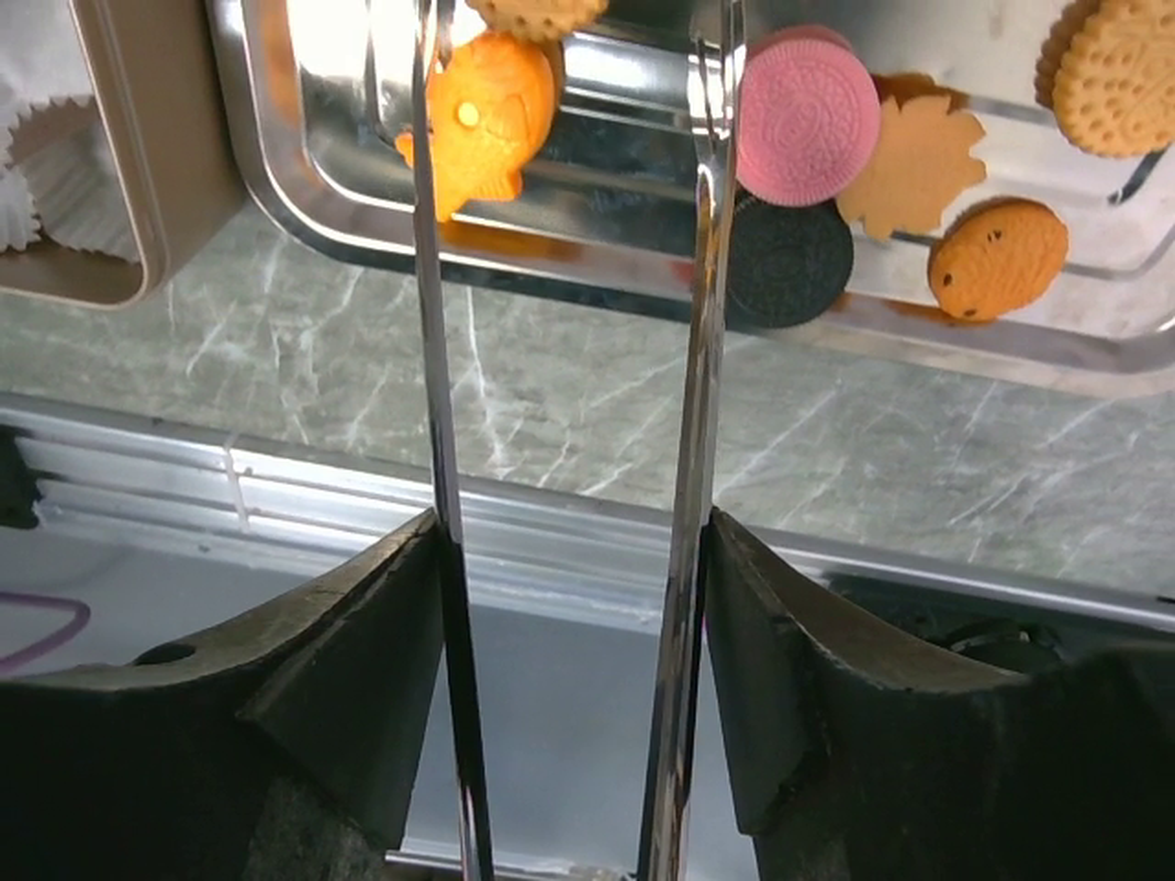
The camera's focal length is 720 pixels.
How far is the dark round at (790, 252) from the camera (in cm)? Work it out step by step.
Physical size ≈ 3.8 cm
Opposite edges: (785, 327), (794, 210)
Size in pixels = √((794 − 785)² + (327 − 210)²) = 117 px
Distance = focal length × physical size ÷ size in pixels = 720 × 3.8 ÷ 117 = 23.4 cm
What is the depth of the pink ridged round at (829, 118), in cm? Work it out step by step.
Physical size ≈ 3.9 cm
Opposite edges: (741, 111), (880, 123)
Size in pixels = √((880 − 741)² + (123 − 111)²) = 140 px
Distance = focal length × physical size ÷ size in pixels = 720 × 3.9 ÷ 140 = 20.1 cm
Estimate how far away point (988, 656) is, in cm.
36.0
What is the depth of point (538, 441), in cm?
32.1
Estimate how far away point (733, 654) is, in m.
0.11
